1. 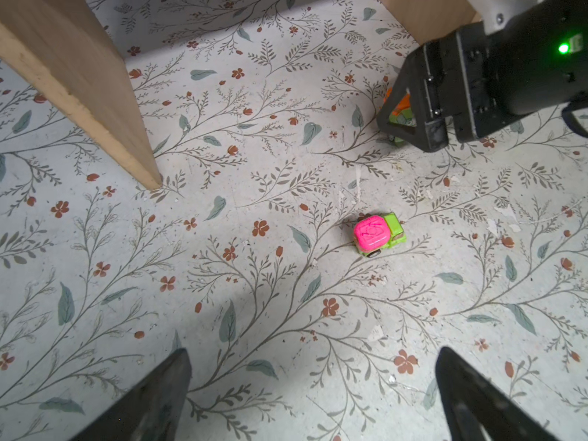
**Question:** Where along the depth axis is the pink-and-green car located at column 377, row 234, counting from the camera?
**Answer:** 20.5 cm.

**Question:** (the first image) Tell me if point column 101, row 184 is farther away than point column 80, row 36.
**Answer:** Yep.

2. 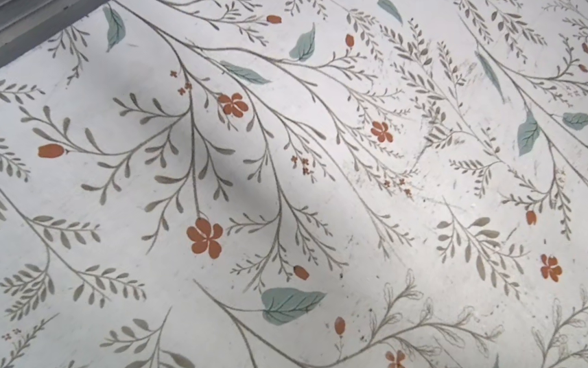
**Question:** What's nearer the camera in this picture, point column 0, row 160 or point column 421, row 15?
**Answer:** Point column 0, row 160.

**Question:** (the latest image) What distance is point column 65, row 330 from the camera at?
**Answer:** 18.3 cm.

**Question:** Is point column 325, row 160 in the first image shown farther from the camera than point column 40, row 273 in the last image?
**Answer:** Yep.

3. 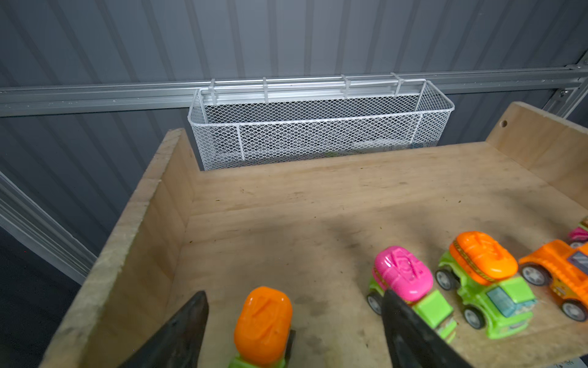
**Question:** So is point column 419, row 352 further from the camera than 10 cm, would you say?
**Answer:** Nope.

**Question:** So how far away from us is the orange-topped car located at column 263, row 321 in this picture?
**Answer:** 9.4 cm.

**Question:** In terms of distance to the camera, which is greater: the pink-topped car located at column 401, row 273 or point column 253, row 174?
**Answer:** Point column 253, row 174.

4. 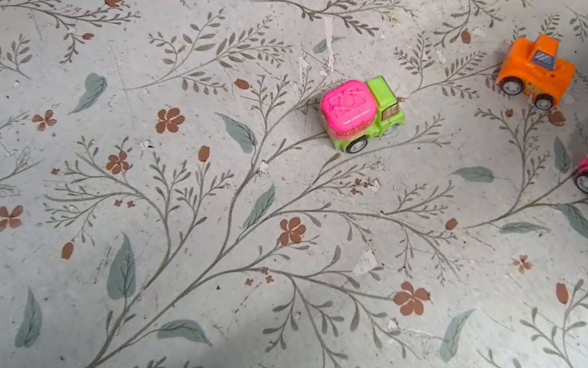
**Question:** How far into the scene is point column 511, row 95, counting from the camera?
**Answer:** 27.1 cm.

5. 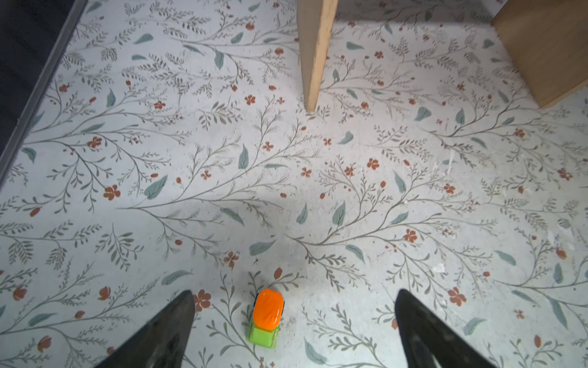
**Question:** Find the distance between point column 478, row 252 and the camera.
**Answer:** 24.8 cm.

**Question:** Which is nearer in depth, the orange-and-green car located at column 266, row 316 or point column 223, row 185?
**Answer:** The orange-and-green car located at column 266, row 316.

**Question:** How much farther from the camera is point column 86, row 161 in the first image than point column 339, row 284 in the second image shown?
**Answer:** 5.1 cm.

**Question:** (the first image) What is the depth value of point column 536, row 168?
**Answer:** 25.9 cm.

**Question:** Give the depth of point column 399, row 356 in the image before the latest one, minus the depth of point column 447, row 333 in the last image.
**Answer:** 14.7 cm.

